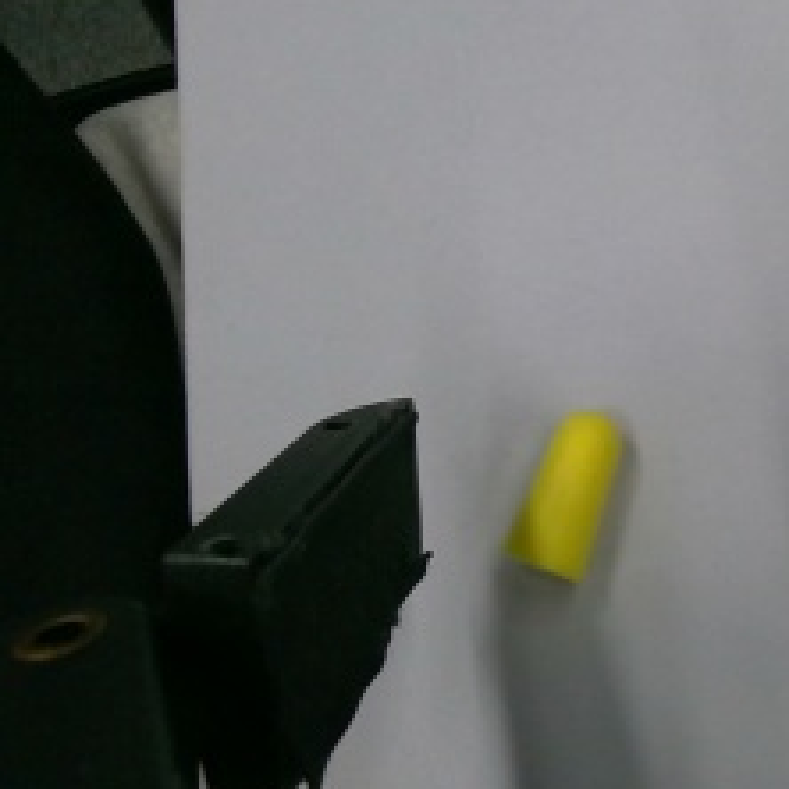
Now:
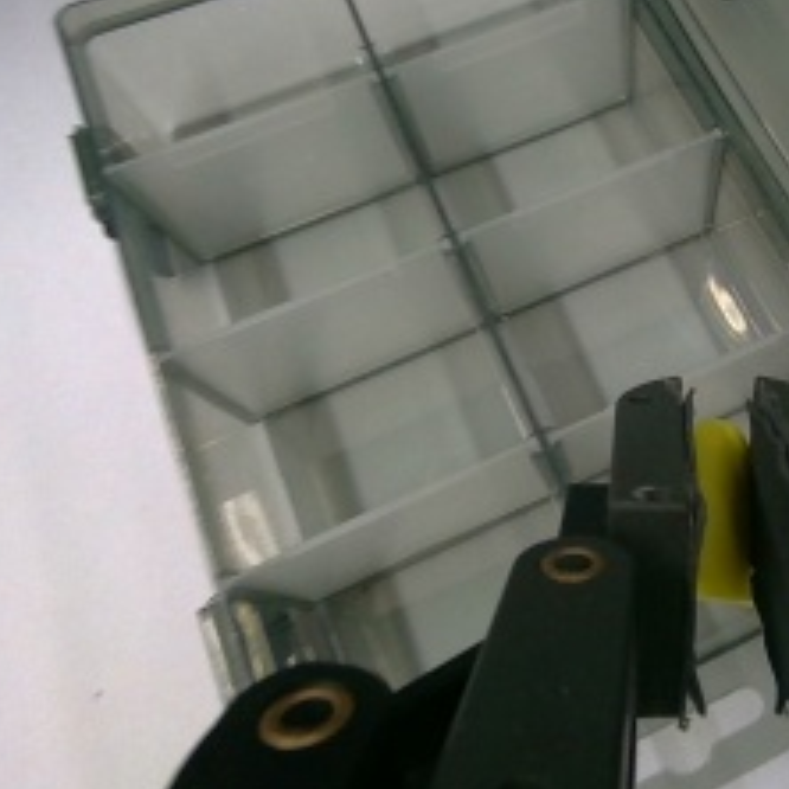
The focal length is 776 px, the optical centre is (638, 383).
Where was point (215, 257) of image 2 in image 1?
out of view
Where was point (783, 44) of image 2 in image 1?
out of view
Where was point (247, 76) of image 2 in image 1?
out of view
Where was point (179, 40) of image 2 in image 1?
out of view
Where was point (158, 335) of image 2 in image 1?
out of view
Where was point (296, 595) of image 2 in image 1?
out of view
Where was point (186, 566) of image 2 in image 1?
out of view
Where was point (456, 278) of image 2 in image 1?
out of view
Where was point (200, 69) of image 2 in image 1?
out of view
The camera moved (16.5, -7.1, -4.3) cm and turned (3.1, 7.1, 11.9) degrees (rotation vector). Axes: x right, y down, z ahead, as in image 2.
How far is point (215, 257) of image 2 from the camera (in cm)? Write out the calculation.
Match in image 1: out of view, so can't triangulate
Depth: about 20.4 cm
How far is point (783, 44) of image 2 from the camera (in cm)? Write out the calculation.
Match in image 1: out of view, so can't triangulate
Depth: about 22.2 cm
